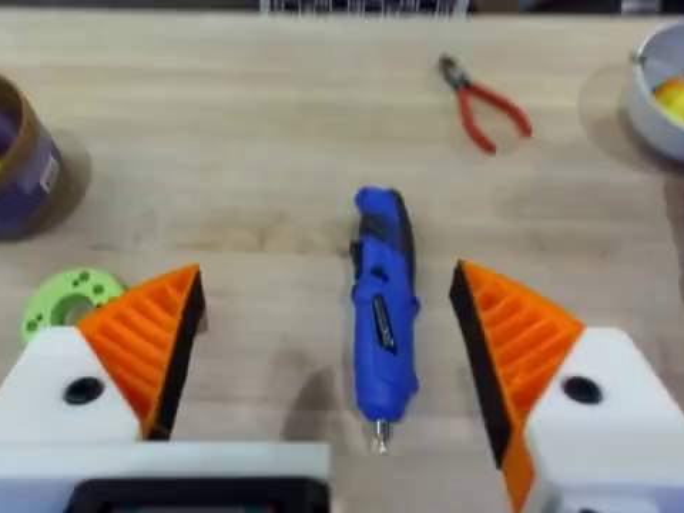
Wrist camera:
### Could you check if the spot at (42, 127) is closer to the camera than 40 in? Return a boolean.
true

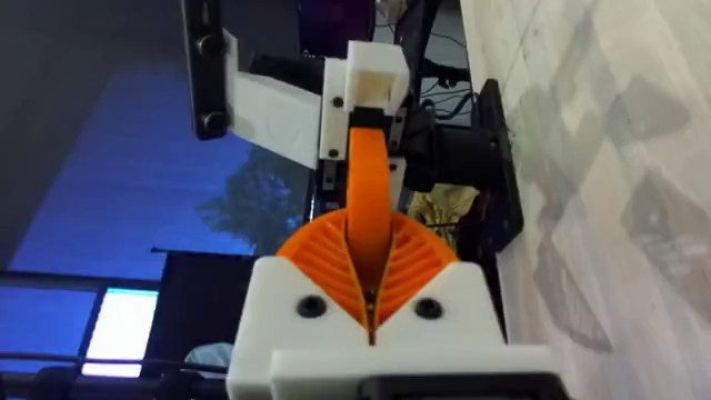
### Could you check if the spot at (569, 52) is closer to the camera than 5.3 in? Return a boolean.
false

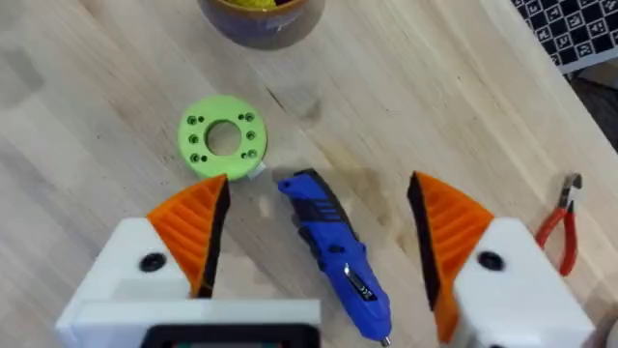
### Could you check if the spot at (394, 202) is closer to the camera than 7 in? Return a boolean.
false

